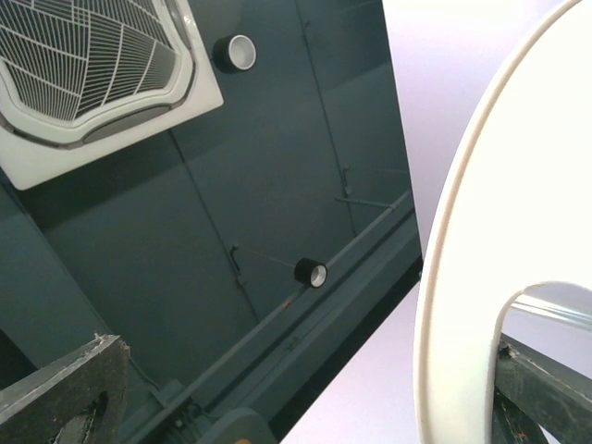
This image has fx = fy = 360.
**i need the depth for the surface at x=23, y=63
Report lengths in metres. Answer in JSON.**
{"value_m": 1.22}

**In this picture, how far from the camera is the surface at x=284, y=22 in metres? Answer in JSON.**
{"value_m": 2.96}

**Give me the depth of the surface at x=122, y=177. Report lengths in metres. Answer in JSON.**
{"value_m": 2.32}

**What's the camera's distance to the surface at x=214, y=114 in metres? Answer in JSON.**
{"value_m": 2.68}

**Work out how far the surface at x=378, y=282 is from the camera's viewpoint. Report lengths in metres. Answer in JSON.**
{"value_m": 3.65}

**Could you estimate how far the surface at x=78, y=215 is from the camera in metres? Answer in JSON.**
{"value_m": 2.18}

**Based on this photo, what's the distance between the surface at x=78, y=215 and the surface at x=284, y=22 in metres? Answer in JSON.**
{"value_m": 2.17}

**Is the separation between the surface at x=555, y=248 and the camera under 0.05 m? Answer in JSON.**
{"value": false}

